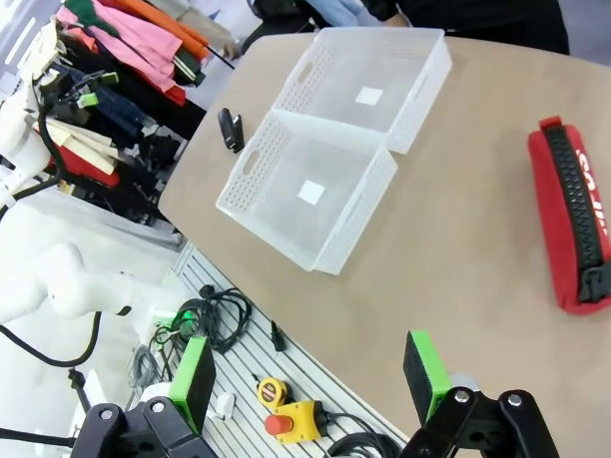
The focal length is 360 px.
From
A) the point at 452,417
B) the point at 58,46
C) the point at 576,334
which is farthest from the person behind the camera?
the point at 58,46

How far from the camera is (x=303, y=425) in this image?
57.5 centimetres

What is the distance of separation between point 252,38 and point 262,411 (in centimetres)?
216.3

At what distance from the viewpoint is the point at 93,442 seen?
0.240 feet

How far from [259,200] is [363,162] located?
0.234 metres

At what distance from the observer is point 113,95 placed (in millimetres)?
1565

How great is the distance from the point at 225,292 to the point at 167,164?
8.550ft

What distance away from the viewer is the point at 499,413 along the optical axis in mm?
86

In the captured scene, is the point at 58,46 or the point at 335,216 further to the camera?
the point at 58,46

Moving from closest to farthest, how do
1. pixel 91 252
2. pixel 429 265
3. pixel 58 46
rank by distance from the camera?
pixel 429 265 → pixel 58 46 → pixel 91 252

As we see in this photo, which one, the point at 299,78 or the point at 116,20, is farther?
the point at 116,20

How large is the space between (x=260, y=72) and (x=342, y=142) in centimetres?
44.7

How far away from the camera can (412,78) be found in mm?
581

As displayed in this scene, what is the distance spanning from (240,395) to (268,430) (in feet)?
0.681

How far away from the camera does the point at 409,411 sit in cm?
40.9

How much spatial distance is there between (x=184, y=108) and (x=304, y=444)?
5.917ft

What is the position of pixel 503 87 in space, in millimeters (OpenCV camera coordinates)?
(303, -219, 472)

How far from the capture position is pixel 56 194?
1.745m

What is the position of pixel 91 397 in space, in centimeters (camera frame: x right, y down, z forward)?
(-72.6, 56.6, 98.9)

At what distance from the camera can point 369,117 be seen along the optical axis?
0.614 meters

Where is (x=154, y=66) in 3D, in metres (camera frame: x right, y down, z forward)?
(-0.758, -0.823, 1.601)

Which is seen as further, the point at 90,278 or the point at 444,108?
the point at 90,278

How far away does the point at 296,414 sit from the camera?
0.592 metres
